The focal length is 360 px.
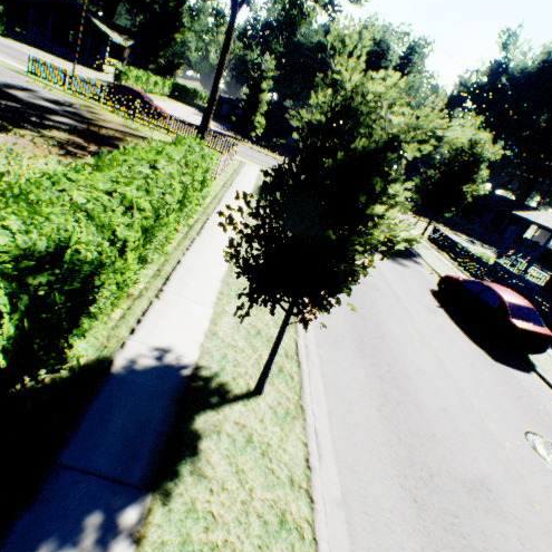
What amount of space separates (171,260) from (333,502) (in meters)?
6.09

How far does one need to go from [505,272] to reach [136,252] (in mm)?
26775

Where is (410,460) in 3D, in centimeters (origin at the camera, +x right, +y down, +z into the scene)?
(226, 309, 612)

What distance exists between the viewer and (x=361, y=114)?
14.5 feet

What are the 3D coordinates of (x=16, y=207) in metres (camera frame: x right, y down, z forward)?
(-2.84, -0.75, 3.79)

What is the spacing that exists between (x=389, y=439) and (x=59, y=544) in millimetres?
5069

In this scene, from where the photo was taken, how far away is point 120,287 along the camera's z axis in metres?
5.58

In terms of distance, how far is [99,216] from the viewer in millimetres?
4345

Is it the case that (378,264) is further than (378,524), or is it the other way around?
(378,264)

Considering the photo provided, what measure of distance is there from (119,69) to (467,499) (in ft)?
150

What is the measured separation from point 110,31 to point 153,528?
59.8 metres

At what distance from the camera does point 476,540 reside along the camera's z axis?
5231 millimetres

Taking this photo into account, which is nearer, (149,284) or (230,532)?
(230,532)

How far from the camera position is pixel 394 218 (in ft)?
15.6

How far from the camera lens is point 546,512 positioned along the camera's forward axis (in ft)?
20.9

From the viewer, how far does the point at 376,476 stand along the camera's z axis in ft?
18.1

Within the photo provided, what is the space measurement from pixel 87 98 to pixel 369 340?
26.0 metres

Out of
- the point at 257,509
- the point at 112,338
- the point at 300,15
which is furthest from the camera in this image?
the point at 300,15

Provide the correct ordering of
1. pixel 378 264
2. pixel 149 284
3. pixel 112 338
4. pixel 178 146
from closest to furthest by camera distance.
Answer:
pixel 112 338, pixel 149 284, pixel 178 146, pixel 378 264

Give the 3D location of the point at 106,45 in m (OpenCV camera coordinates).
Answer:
(-24.09, -32.80, 49.41)

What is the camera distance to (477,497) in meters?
5.98

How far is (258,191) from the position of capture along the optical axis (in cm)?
1974

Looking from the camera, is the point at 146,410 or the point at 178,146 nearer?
the point at 146,410
